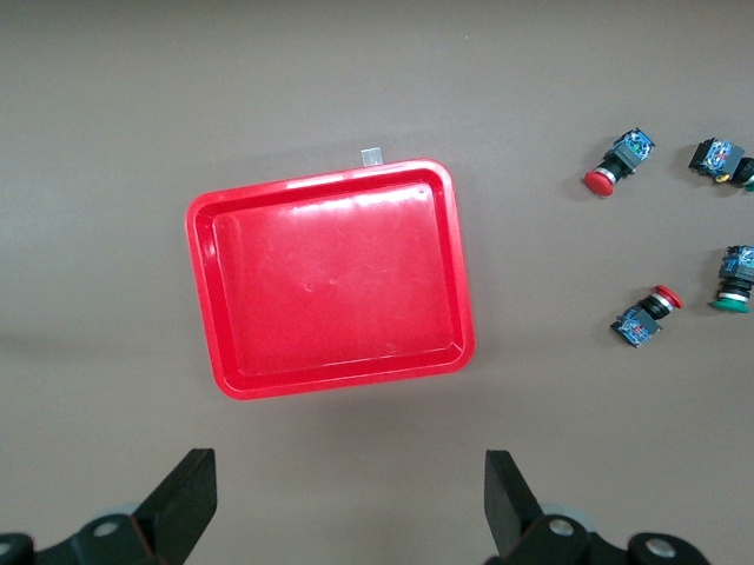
For this frame, decide whether the end effector is aligned with the red tray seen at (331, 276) to within 1 inch. (yes/no)
no
How far ahead, along the approach direction, is the red tray from the gripper fingers? Use inches.
approximately 17.0 inches
